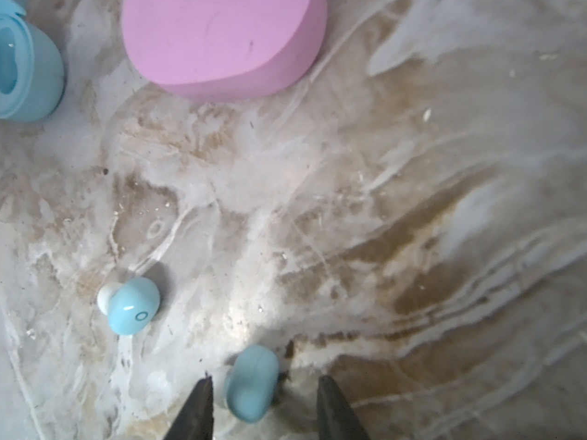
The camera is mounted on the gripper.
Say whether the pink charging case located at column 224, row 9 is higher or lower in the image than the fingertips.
The pink charging case located at column 224, row 9 is higher in the image.

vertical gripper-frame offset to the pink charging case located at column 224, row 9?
I'd say 96mm up.

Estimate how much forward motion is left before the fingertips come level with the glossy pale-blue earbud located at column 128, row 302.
24mm more.

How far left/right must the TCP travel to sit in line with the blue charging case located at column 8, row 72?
Estimate: 104mm to the left.

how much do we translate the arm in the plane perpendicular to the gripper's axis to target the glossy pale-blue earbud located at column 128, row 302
Shift 47mm to the left and 13mm up.

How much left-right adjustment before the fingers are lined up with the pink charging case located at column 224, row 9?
Roughly 9mm to the left for the pink charging case located at column 224, row 9.

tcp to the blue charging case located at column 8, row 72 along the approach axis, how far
Roughly 80mm ahead of the tips.

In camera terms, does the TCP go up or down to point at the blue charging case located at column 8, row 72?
Shift up.

